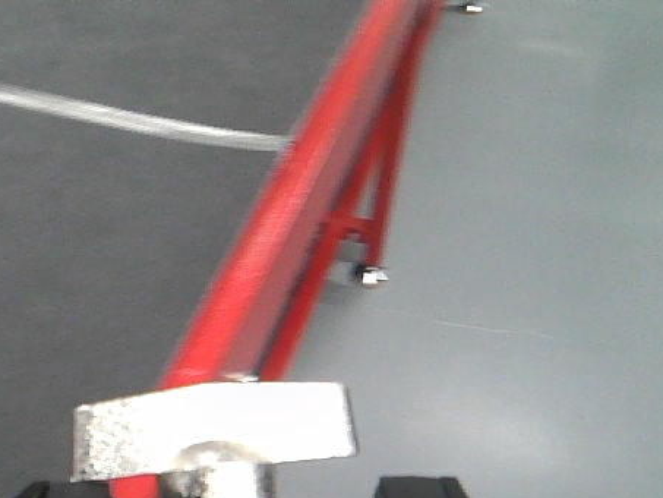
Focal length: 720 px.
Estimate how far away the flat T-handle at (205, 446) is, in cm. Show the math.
True size ~ 5.1 cm
Endpoints: (73, 456), (355, 435)
Size in pixels = sqrt((355 - 73)**2 + (456 - 435)**2) = 283 px
Depth = focal length * true size / size in pixels = 720 * 5.1 / 283 = 13.0 cm
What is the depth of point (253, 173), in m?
0.650
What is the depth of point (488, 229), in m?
1.915
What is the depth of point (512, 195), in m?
1.984
